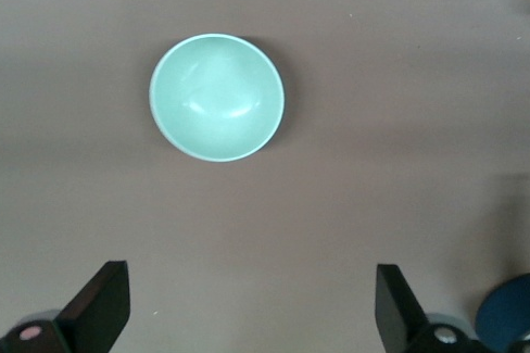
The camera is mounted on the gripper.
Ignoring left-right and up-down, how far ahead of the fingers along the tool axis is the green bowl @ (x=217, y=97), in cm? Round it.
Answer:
~32 centimeters
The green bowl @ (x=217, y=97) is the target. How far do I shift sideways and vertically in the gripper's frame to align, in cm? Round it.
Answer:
left by 6 centimeters and up by 5 centimeters
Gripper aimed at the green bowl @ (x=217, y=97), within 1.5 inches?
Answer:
no
